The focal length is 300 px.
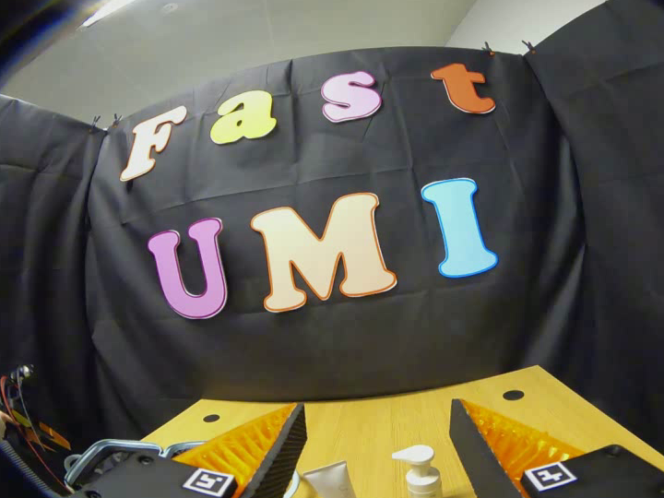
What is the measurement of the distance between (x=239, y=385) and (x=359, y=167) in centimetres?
85.1

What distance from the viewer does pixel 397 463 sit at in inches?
16.90

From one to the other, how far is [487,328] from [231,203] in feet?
2.856

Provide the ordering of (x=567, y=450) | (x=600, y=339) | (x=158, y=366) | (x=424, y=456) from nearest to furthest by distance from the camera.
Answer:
(x=567, y=450) < (x=424, y=456) < (x=600, y=339) < (x=158, y=366)

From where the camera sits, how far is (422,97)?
0.896 metres

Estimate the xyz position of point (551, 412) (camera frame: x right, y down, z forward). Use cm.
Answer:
(48.1, 41.1, 42.3)

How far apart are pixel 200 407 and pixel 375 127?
3.979 ft

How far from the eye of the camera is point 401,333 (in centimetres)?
74.9

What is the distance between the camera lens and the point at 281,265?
814mm

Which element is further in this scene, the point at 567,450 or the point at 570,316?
the point at 570,316

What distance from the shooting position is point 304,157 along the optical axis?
0.891 metres

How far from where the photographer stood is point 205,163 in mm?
924

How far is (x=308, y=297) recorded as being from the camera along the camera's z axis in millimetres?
793

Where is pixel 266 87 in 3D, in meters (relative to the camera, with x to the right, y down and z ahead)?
(-0.280, -0.722, 0.982)

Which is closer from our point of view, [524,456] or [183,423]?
[524,456]

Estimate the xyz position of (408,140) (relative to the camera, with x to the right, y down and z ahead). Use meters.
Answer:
(0.229, -0.399, 0.865)

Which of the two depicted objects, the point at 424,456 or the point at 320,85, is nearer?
the point at 424,456

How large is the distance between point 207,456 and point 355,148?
36.52 inches

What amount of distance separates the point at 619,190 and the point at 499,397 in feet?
2.666

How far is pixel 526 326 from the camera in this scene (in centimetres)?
70.8

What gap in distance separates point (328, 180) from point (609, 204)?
907 millimetres

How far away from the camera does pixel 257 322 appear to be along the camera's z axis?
80.2 centimetres

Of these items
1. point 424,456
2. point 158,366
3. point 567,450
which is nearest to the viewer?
point 567,450
